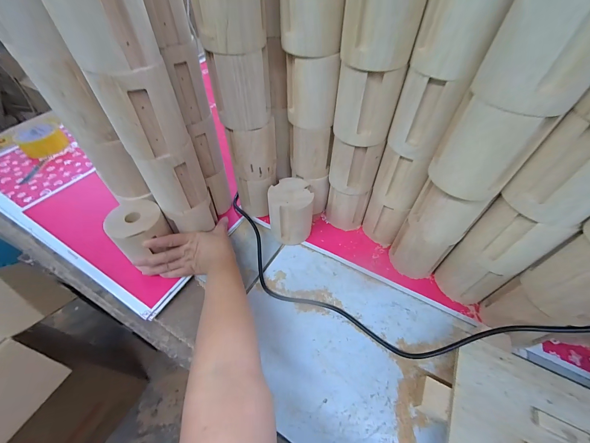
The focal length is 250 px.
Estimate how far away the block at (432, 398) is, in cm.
31.6
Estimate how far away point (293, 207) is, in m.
0.427
